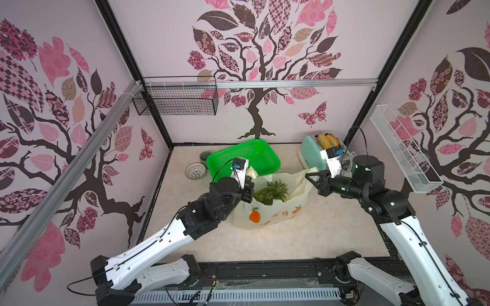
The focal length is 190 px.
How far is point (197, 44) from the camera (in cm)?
81.8
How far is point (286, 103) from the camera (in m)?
1.063
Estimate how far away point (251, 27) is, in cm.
77.2
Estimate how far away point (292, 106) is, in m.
1.076
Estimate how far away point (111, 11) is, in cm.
71.3
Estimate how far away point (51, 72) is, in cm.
52.7
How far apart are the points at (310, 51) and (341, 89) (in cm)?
27.9
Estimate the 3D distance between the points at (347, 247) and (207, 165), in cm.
78.1
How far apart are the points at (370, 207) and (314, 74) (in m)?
0.733
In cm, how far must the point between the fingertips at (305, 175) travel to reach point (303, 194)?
7.3
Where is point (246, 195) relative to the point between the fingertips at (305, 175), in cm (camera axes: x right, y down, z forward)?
-20.7, 5.6, -7.1
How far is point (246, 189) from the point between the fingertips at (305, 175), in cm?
22.6
